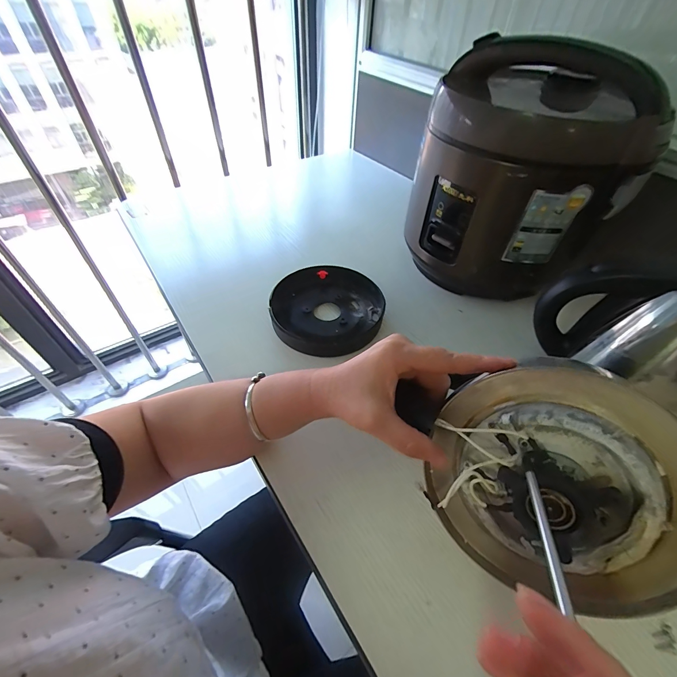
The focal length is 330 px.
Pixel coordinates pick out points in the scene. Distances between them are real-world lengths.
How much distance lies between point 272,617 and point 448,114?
0.73m

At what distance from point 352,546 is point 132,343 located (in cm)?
111.6

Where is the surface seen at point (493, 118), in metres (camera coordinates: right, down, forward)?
(0.177, -0.251, 0.379)

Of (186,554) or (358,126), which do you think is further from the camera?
(358,126)

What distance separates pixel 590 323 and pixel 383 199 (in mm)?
774

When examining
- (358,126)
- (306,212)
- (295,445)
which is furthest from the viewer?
(306,212)

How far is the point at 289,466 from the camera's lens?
326mm

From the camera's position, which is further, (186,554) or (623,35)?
(623,35)

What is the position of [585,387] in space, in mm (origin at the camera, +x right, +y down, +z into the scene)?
(146, 29, 196)

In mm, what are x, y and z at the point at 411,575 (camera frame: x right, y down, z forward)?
(60, 195, 274)

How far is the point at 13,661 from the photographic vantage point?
0.16m

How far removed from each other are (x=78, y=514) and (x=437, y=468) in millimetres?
253

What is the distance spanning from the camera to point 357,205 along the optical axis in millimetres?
1018

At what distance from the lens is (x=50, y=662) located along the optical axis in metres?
0.17

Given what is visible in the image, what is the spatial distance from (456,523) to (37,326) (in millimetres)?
1165

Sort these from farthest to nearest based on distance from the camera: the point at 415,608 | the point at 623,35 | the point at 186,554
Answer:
the point at 623,35
the point at 186,554
the point at 415,608

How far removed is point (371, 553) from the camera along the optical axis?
0.28m

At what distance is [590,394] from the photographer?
0.20 m

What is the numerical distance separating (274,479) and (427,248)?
366 millimetres

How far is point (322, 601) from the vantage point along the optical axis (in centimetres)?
50.7

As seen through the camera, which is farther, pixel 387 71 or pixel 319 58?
pixel 319 58

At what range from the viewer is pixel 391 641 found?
0.24m

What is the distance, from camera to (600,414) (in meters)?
0.19
